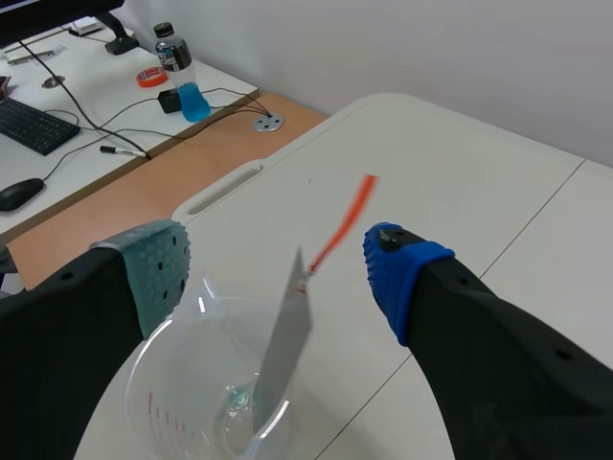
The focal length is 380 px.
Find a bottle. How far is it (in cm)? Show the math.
Location: (173, 53)
Edge pixels: (169, 76), (193, 66)
Span in the image = √((193 - 169)² + (76 - 66)²) = 26 px
Actual span ≈ 5.9 cm
Depth = focal length · actual span / span in the image = 380 · 5.9 / 26 = 86.2 cm
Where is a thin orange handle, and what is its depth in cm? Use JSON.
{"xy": [369, 181], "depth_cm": 40.5}
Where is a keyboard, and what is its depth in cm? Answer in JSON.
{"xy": [36, 129], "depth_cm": 96.8}
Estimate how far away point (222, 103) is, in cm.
95.9
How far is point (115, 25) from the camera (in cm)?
126.3
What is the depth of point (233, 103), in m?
0.956
